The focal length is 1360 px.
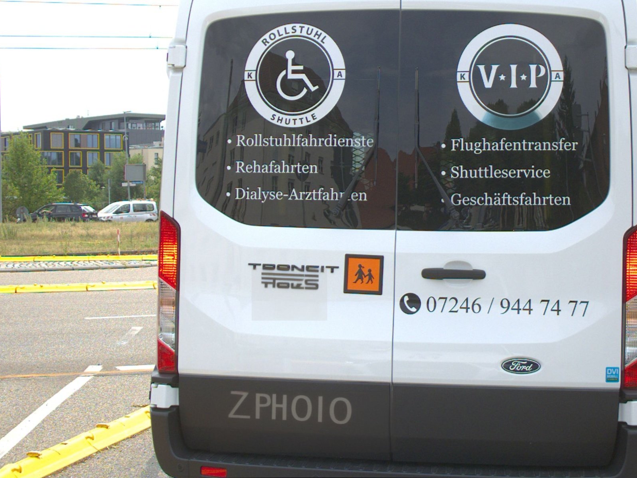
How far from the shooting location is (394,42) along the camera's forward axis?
5.06m

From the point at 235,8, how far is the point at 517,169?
126cm

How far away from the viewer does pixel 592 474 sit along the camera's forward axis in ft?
16.4

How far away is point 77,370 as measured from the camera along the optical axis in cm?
1176

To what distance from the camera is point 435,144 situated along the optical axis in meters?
5.04

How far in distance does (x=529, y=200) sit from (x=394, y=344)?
725 mm

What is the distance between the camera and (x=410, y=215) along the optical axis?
16.7ft

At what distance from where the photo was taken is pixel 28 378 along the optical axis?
11345 millimetres

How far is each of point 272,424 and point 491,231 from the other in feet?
3.57

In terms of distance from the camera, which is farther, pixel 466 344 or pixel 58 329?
pixel 58 329

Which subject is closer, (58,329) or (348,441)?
(348,441)

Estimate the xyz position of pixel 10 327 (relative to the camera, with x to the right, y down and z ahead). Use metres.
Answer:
(-3.40, 0.97, 15.08)

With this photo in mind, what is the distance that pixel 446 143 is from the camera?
5026mm

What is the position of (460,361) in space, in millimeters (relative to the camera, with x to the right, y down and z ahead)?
(519, 445, 5000)

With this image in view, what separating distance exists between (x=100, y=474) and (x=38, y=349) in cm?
594

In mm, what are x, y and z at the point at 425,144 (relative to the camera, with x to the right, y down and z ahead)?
(396, -348, 5044)

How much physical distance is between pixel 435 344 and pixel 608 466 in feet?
2.51

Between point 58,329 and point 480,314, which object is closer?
point 480,314

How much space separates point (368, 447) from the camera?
5.25 m

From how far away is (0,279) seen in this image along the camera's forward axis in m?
21.9

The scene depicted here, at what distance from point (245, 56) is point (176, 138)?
423 millimetres
